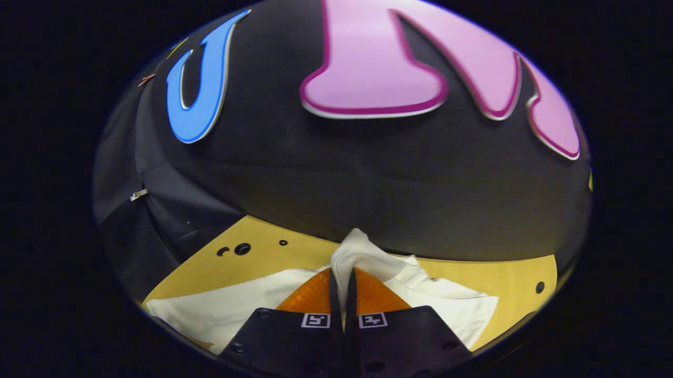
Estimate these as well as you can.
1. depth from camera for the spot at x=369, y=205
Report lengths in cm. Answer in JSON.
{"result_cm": 24.2}
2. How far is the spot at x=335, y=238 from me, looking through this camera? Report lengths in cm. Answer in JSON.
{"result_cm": 38.0}
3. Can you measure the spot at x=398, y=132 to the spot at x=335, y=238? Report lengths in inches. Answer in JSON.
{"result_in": 12.1}
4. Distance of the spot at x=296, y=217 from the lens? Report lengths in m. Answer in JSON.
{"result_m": 0.354}
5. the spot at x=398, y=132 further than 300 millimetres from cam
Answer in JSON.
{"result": false}
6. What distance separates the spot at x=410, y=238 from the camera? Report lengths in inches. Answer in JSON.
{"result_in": 10.9}
